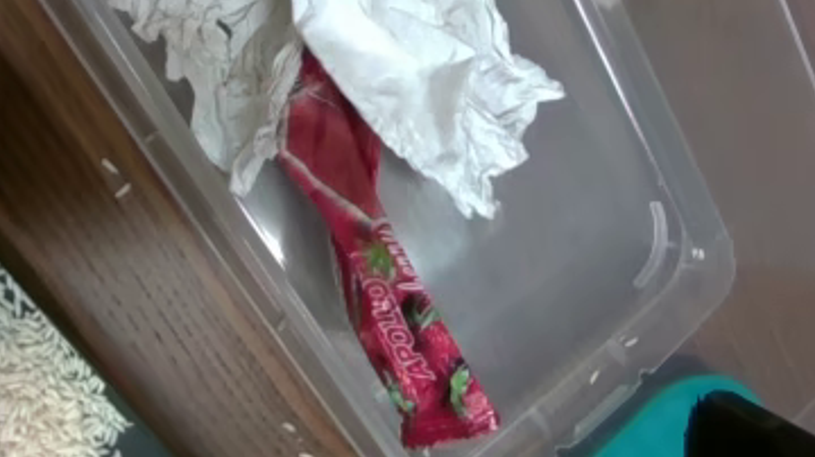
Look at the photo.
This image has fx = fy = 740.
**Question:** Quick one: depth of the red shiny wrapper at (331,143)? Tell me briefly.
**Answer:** I'd estimate 24.5 centimeters.

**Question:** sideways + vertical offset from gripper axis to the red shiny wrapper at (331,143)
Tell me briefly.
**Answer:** You'd move 0.3 centimeters to the left and 3.0 centimeters down.

